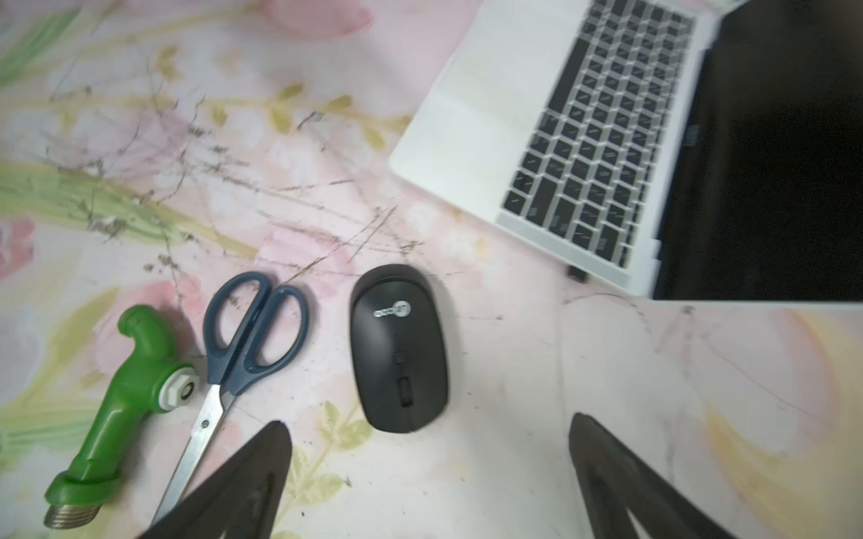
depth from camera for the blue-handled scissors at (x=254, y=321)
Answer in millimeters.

Approximately 199mm.

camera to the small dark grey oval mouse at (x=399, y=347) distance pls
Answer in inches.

About 7in from the camera.

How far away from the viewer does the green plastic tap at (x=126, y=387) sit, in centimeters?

Somewhere near 17cm.

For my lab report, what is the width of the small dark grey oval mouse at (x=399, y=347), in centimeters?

About 6cm, judging by the image.

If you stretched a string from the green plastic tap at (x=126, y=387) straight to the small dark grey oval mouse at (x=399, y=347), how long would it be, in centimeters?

I'd say 15cm.

